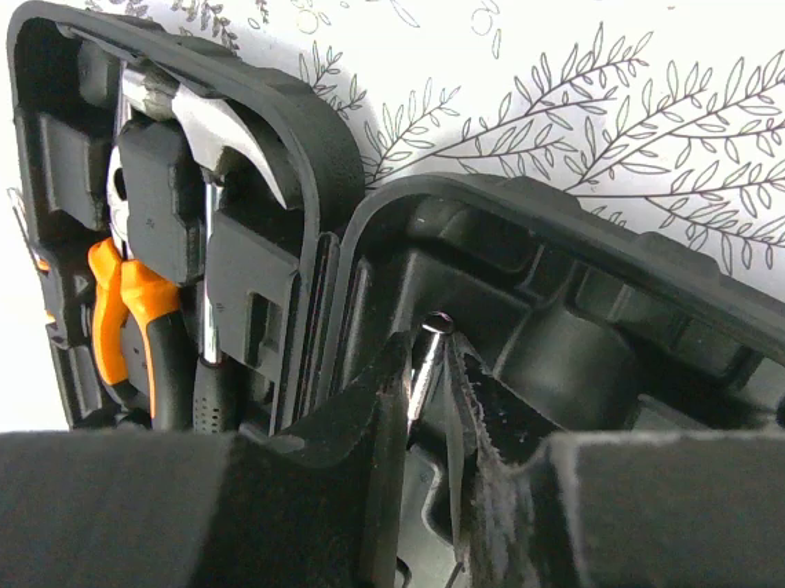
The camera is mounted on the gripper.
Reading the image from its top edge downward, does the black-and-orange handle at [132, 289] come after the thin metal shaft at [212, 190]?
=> yes
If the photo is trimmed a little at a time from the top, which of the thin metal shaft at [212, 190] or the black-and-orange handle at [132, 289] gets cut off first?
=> the thin metal shaft
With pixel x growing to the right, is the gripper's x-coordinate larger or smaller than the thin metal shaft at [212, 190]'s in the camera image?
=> larger
